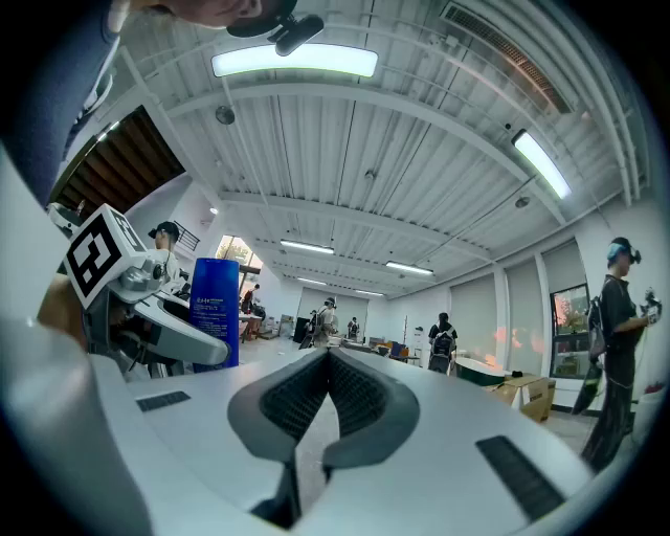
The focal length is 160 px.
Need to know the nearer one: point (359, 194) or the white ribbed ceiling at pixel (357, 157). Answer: the white ribbed ceiling at pixel (357, 157)
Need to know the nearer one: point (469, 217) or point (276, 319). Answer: point (469, 217)
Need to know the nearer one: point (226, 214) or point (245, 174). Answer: point (245, 174)
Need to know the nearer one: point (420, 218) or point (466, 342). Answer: point (420, 218)
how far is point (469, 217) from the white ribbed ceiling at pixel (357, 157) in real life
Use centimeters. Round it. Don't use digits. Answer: one hundred ninety-four centimetres
